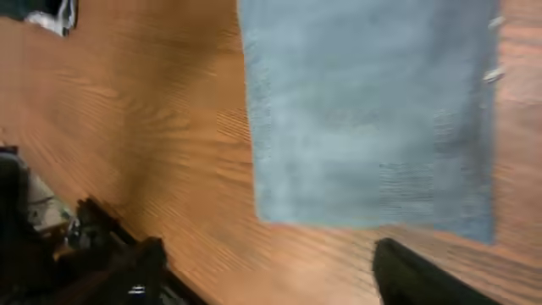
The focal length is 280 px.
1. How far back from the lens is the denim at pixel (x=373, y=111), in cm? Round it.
Roughly 22 centimetres.
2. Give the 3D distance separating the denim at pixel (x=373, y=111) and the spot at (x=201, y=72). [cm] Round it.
Roughly 20 centimetres.
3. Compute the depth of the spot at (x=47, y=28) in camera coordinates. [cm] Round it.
Roughly 53 centimetres.
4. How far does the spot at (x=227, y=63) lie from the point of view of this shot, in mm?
Roughly 299 millimetres.
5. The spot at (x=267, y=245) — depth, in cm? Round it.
Roughly 28 centimetres.
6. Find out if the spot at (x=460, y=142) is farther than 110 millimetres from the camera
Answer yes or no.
Yes.
